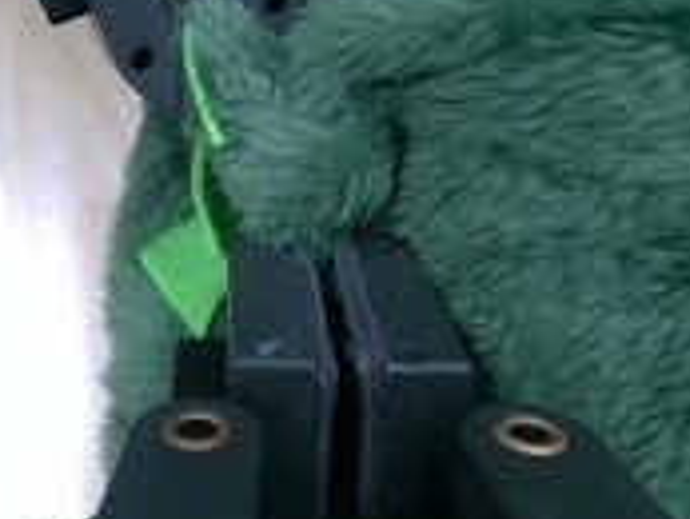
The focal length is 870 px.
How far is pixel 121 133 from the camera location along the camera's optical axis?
0.16 metres

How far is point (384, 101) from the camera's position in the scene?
9.5 centimetres

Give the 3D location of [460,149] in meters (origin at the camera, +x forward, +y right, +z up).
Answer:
(0.094, 0.012, 0.012)

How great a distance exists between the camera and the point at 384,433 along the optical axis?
0.07m

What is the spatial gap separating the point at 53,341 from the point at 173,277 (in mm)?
56

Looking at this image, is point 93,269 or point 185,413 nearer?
point 185,413

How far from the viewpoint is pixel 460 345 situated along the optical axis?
78 millimetres

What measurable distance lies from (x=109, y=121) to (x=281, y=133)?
3.05 inches

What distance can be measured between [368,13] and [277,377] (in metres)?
0.04

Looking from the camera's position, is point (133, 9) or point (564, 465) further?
point (133, 9)

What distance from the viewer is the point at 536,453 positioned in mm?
68

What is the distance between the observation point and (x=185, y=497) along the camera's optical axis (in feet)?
0.20

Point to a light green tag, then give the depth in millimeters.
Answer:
[185, 261], 95 millimeters

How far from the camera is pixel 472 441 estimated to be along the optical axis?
2.71 inches

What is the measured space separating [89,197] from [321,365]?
90 mm

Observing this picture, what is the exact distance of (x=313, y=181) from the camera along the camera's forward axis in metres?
0.09

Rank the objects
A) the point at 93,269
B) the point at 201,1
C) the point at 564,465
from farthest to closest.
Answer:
1. the point at 93,269
2. the point at 201,1
3. the point at 564,465

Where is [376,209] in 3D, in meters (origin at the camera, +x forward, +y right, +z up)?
(0.096, 0.003, 0.006)
